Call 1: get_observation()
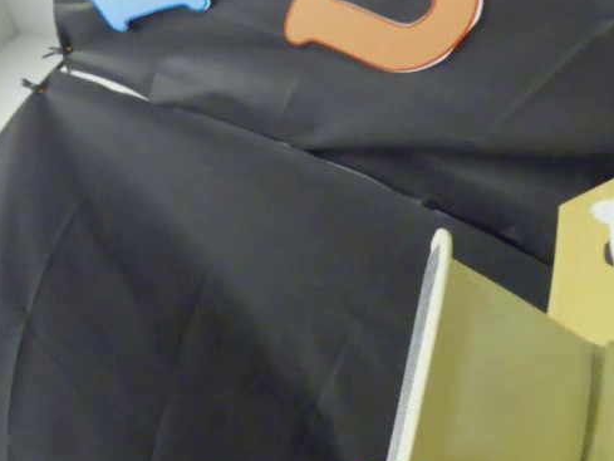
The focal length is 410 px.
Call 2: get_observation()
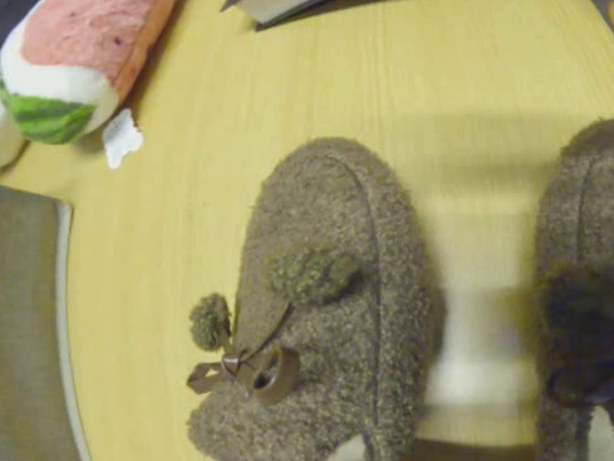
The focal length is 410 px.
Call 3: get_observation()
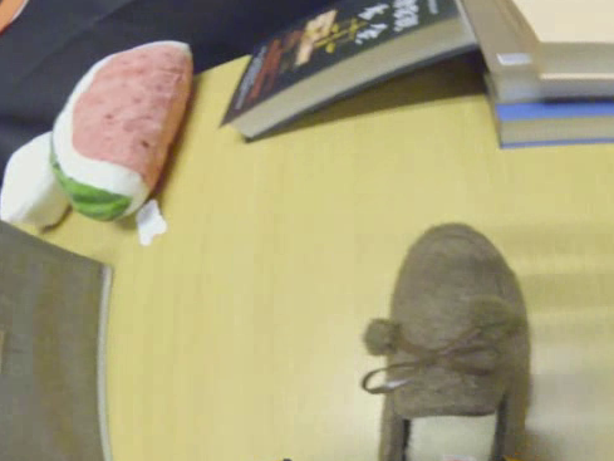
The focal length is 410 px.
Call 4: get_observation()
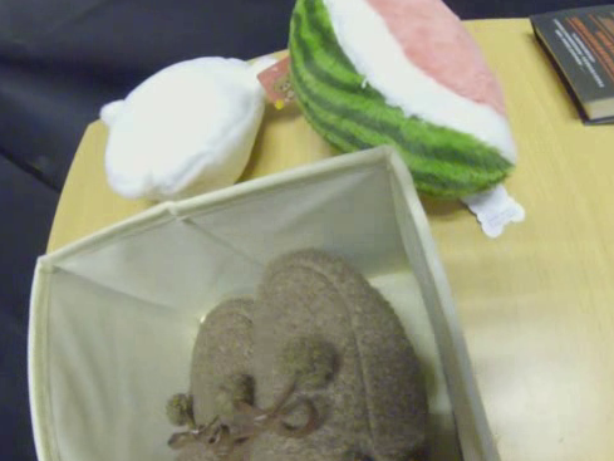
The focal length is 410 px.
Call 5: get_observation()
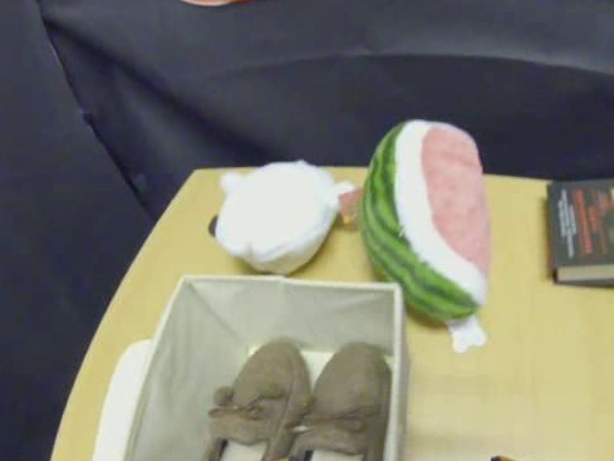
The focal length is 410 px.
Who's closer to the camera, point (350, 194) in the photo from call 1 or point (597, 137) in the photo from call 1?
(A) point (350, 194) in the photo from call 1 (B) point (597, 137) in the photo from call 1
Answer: (B) point (597, 137) in the photo from call 1
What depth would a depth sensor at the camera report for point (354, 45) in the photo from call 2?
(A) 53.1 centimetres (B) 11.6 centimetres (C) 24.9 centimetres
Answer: (C) 24.9 centimetres
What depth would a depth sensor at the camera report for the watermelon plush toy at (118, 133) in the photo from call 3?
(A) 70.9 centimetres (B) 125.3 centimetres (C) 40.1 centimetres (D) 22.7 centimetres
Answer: (C) 40.1 centimetres
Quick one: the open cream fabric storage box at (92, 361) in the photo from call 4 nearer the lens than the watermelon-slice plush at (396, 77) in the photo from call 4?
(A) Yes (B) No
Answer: (A) Yes
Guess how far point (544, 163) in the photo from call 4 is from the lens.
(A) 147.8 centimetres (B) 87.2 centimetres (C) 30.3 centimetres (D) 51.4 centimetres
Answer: (C) 30.3 centimetres
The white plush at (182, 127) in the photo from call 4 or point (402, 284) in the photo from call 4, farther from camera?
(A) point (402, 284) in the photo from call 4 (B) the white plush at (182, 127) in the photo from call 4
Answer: (B) the white plush at (182, 127) in the photo from call 4
